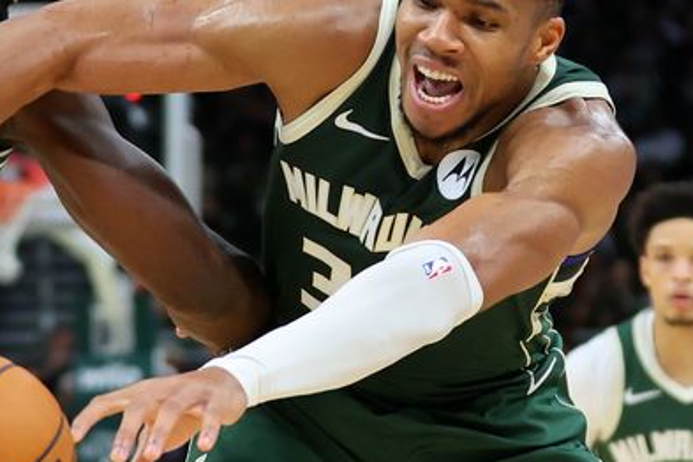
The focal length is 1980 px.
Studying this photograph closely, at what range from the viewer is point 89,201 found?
4.00m

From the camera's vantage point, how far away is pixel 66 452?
317cm

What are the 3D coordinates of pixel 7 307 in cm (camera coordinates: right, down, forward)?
(-230, 52, 1336)

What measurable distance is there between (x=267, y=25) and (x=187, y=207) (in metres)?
0.52

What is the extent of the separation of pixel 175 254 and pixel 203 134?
11.7m

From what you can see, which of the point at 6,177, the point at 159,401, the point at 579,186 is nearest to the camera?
the point at 159,401

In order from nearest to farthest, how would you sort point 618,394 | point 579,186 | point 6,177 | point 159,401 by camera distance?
point 159,401, point 579,186, point 618,394, point 6,177

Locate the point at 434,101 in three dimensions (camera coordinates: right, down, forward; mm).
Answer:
(166, -245, 3773)

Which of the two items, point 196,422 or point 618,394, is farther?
point 618,394

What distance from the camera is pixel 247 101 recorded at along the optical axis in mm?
15896

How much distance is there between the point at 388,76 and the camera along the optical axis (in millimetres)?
3881

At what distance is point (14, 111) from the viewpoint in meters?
3.68

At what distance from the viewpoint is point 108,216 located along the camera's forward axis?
402cm

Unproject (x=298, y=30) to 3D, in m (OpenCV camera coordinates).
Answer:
(-0.09, -0.38, 3.78)

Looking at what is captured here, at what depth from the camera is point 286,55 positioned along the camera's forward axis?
379 centimetres

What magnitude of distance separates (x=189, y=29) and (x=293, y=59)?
0.21 meters

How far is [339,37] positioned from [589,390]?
2.41 meters

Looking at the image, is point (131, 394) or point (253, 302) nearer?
point (131, 394)

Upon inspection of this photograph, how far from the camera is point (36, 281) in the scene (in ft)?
36.8

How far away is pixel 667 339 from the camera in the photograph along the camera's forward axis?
6.04 metres

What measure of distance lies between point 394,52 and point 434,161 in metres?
0.23

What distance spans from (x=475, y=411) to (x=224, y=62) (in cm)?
87

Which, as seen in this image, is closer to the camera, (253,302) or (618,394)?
(253,302)
